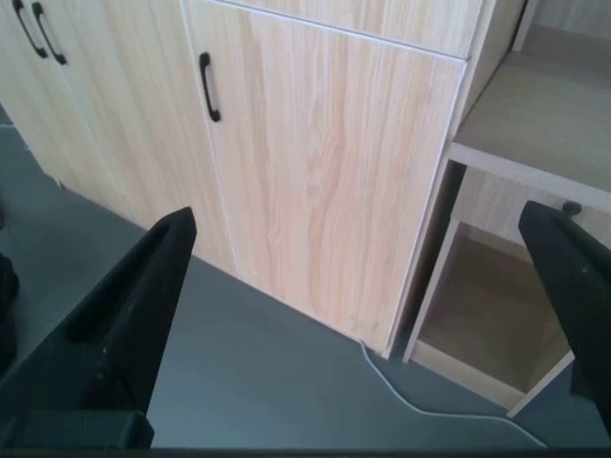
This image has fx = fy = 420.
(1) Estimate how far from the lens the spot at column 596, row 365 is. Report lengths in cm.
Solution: 9.1cm
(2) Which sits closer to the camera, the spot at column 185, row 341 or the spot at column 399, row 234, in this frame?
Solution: The spot at column 399, row 234
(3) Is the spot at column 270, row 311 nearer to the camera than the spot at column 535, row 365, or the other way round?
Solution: The spot at column 535, row 365
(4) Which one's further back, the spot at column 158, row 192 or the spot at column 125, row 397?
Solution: The spot at column 158, row 192
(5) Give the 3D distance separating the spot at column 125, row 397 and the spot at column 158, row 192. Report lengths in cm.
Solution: 102.6cm
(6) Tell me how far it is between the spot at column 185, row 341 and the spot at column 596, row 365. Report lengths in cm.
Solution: 111.2cm
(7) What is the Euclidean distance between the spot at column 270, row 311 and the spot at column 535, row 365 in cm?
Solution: 65.9cm
